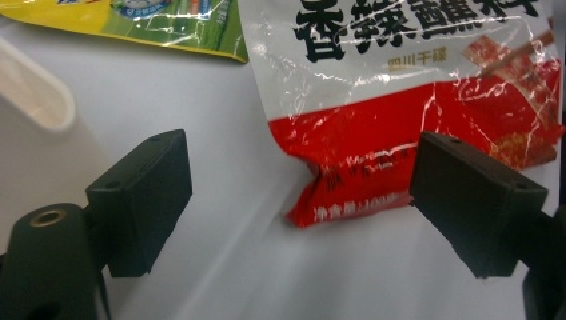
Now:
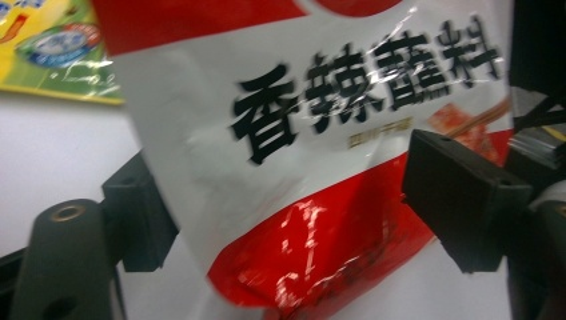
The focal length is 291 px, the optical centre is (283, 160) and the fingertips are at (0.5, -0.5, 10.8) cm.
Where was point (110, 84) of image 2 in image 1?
[182, 34]
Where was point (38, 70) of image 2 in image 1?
[127, 20]
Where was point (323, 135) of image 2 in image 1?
[365, 55]
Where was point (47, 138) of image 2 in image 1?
[132, 76]
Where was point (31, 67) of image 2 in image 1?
[122, 18]
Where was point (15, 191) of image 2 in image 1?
[109, 113]
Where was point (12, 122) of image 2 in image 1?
[107, 63]
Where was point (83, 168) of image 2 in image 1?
[160, 101]
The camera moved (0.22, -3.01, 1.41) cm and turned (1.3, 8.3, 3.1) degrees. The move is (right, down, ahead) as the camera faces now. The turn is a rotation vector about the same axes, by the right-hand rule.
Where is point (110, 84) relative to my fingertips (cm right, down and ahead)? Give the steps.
In image 1: (182, 34)
Lens distortion: small
Without the rotation = (182, 34) rotated by (-1.3, -8.3, -3.1) degrees = (126, 41)
Shift in y = 41 - 84 = -43 px
Pixels from centre = 41 - 160 = -119 px
Depth = (focal length * move down - pixels from centre * move ahead) / shift = (291 * (-3.01) - (-119) * 1.41) / (-43) = (-875.91 - (-167.79)) / (-43) = -708.12 / (-43) = 16.5 cm
Right of the camera = (x - centre x) * depth / focal length = (110 - 283) * 16.5 / 291 = -9.8 cm
Down from the camera = (y - centre y) * depth / focal length = (84 - 160) * 16.5 / 291 = -4.3 cm
Offset = (right, down, depth) - fingertips = (-9.8, -4.3, 16.5) - (0.5, -0.5, 10.8) = (-10.3, -3.8, 5.7) cm
Between the fingers? no
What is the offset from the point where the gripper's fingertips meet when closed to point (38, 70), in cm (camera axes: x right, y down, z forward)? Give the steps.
In image 1: (127, 20)
Lens distortion: small
Without the rotation = (127, 20) rotated by (-1.3, -8.3, -3.1) degrees = (62, 25)
Shift in y = 25 - 70 = -45 px
Pixels from centre = 25 - 160 = -135 px
Depth = (focal length * move down - pixels from centre * move ahead) / shift = (291 * (-3.01) - (-135) * 1.41) / (-45) = (-875.91 - (-190.35)) / (-45) = -685.56 / (-45) = 15.2 cm
Right of the camera ≈ -13.0 cm
Down from the camera ≈ -4.8 cm
Offset = (right, down, depth) - fingertips = (-13.0, -4.8, 15.2) - (0.5, -0.5, 10.8) = (-13.5, -4.3, 4.4) cm
Between the fingers? no
